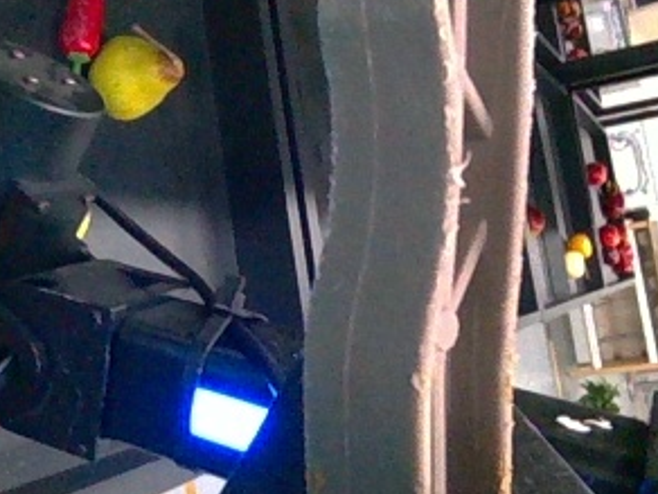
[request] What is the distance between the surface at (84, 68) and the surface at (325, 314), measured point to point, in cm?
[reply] 72.4
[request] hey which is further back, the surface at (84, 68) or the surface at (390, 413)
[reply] surface at (84, 68)
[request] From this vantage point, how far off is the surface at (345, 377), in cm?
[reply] 6.9
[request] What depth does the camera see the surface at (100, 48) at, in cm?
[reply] 76.4
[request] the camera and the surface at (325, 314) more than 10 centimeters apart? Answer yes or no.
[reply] no
